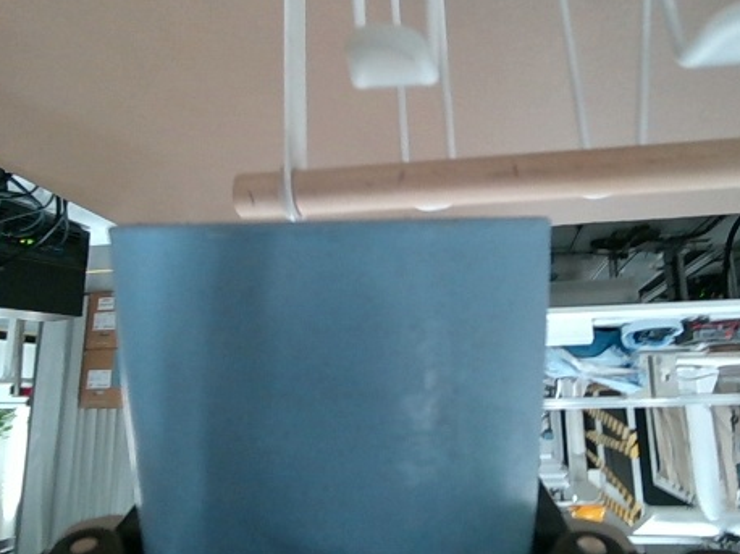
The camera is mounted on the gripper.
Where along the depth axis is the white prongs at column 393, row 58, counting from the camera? It's roughly 13.7 cm from the lens.
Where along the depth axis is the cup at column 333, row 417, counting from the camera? It's roughly 8.6 cm from the lens.
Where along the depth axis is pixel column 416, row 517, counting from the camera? It's roughly 8.9 cm from the lens.
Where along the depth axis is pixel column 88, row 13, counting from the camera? It's roughly 37.8 cm from the lens.
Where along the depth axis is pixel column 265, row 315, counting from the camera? It's roughly 8.4 cm from the lens.
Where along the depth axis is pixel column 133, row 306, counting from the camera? It's roughly 9.4 cm from the lens.
